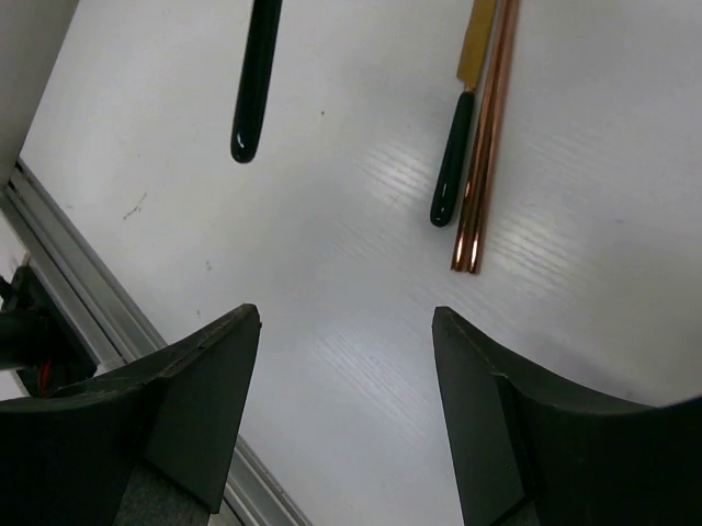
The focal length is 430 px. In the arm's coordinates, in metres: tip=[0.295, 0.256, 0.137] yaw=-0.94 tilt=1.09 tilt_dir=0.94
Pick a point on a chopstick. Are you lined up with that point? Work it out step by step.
Chopstick: pixel (468, 246)
Going straight down, the gripper lands at: (455, 317)
Offset right in the image ~ 0.009 m
Offset up in the image ~ 0.042 m
Image right, in the arm's axes = (cos(yaw), sin(yaw)) = (cos(-0.94), sin(-0.94)) = (0.590, -0.808)
Image up, in the arm's axes = (-sin(yaw), cos(yaw)) = (0.808, 0.590)
Move = offset right * image right + offset up * image up = 0.009 * (0.590, -0.808) + 0.042 * (0.808, 0.590) = (0.039, 0.018) m
Target = tip + move = (0.295, 0.256) + (0.039, 0.018) = (0.334, 0.274) m
Distance to move = sqrt(0.039**2 + 0.018**2) = 0.043 m
Lined up (within 0.02 m)? 0.043 >= 0.02, so no
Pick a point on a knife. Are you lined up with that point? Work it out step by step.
Knife: pixel (255, 81)
Going straight down, the gripper lands at: (455, 317)
Offset right in the image ~ -0.033 m
Offset up in the image ~ 0.090 m
Image right, in the arm's axes = (cos(yaw), sin(yaw)) = (cos(-0.94), sin(-0.94)) = (0.590, -0.808)
Image up, in the arm's axes = (-sin(yaw), cos(yaw)) = (0.808, 0.590)
Move = offset right * image right + offset up * image up = -0.033 * (0.590, -0.808) + 0.090 * (0.808, 0.590) = (0.053, 0.080) m
Target = tip + move = (0.295, 0.256) + (0.053, 0.080) = (0.348, 0.336) m
Distance to move = sqrt(0.053**2 + 0.080**2) = 0.096 m
Lined up (within 0.02 m)? 0.096 >= 0.02, so no
